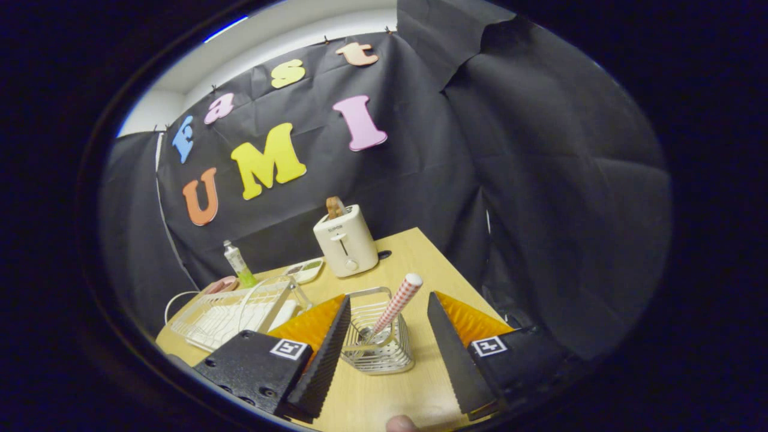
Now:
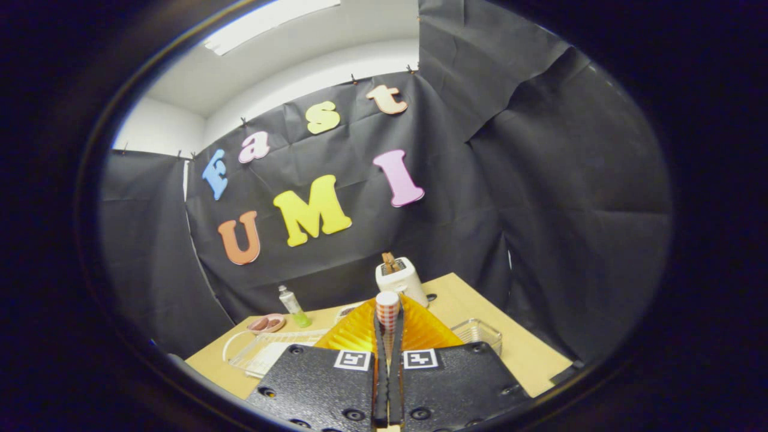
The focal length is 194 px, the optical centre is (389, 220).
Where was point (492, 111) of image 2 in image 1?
[465, 56]
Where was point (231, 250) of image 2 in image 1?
[193, 211]
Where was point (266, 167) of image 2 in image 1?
[227, 124]
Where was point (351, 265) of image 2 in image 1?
[304, 217]
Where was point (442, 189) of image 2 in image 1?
[410, 135]
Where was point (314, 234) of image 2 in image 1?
[268, 184]
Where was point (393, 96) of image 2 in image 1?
[365, 51]
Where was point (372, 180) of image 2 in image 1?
[331, 125]
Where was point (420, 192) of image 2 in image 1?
[382, 135]
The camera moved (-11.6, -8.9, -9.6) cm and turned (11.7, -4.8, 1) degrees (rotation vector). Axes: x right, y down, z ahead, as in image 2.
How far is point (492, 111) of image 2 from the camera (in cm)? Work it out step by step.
Match in image 1: (465, 56)
Lens distortion: too large to triangulate
Depth ~ 56.9 cm
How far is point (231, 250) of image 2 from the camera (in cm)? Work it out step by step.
Match in image 1: (193, 211)
Lens distortion: too large to triangulate
Depth ~ 79.6 cm
